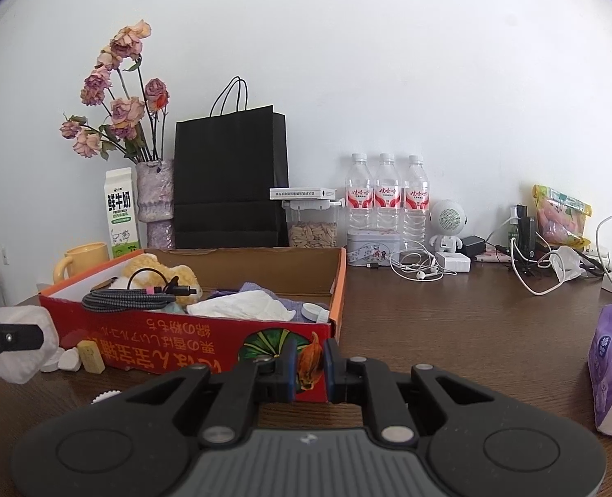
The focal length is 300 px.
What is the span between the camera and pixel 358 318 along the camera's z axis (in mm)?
359

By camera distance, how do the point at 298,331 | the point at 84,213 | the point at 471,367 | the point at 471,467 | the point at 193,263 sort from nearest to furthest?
the point at 471,467 → the point at 298,331 → the point at 471,367 → the point at 193,263 → the point at 84,213

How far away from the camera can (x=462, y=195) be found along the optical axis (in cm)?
64.9

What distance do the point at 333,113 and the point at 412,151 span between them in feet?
0.67

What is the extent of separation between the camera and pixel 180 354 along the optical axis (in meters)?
0.22

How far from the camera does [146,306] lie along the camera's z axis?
21.6cm

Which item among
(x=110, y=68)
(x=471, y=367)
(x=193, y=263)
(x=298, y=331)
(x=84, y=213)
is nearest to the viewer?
(x=298, y=331)

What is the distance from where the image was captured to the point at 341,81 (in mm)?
642

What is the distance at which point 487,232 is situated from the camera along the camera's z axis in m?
0.65

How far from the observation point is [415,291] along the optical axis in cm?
44.4

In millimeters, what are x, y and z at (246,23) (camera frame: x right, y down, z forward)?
(-159, -606, 639)

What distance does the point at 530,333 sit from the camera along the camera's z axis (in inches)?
11.20

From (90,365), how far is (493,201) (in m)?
0.82

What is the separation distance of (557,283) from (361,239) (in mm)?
415

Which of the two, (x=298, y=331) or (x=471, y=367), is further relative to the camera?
(x=471, y=367)

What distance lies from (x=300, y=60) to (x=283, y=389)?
755 millimetres

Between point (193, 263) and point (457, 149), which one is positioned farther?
point (457, 149)

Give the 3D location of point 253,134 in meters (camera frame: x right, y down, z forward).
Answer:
(-0.108, -0.238, 0.595)

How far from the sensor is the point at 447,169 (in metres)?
0.64

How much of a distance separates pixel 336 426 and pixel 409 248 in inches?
19.62

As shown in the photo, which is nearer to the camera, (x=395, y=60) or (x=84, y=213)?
(x=395, y=60)

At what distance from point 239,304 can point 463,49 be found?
2.535ft

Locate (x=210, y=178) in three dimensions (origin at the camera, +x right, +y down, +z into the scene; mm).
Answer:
(-208, -156, 635)
